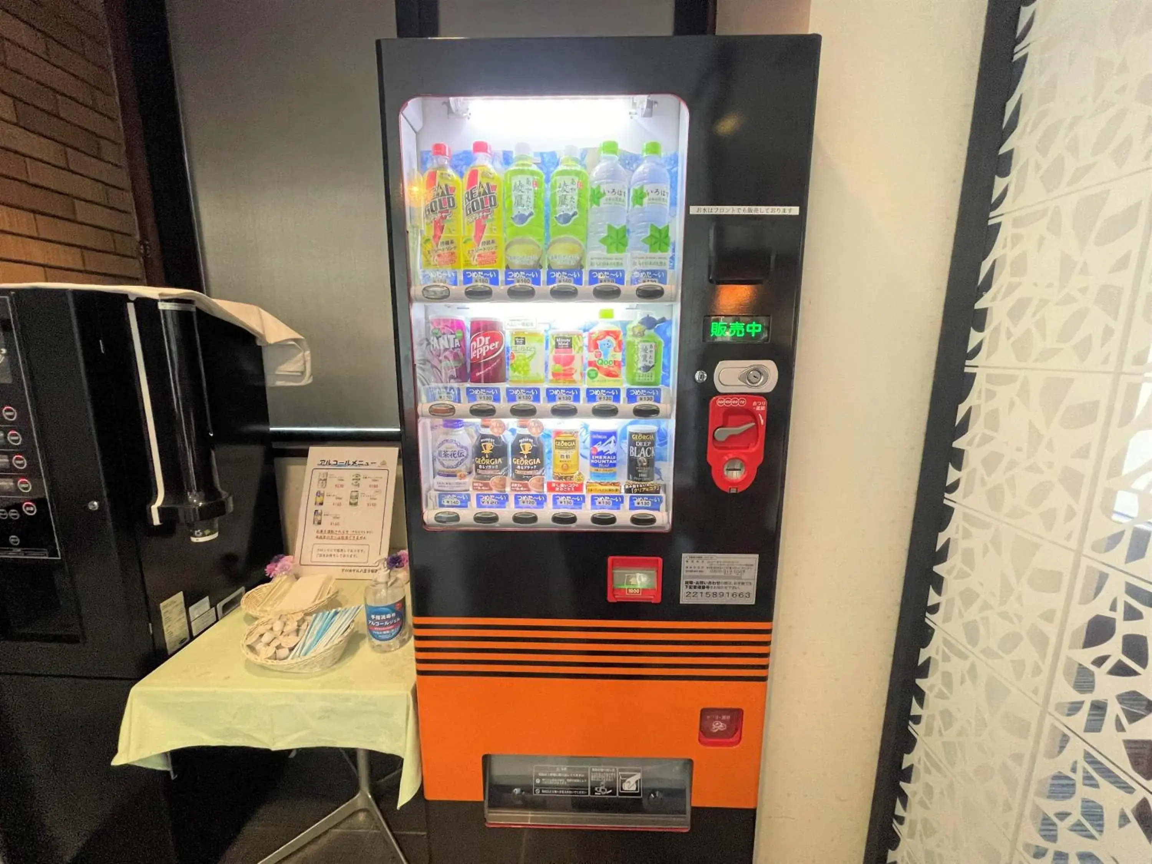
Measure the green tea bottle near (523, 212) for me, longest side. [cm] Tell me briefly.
Somewhere around 20.5 cm.

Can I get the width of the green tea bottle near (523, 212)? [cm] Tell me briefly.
6.2 cm

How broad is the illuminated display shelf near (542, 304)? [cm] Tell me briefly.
Probably around 44.8 cm.

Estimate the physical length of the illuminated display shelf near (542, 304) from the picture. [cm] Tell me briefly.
71.2 cm end to end.

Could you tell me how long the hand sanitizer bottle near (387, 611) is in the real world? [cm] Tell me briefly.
16.0 cm.

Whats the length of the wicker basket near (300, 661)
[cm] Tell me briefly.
It's 18.7 cm long.

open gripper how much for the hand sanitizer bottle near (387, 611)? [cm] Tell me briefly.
8.2 cm wide.

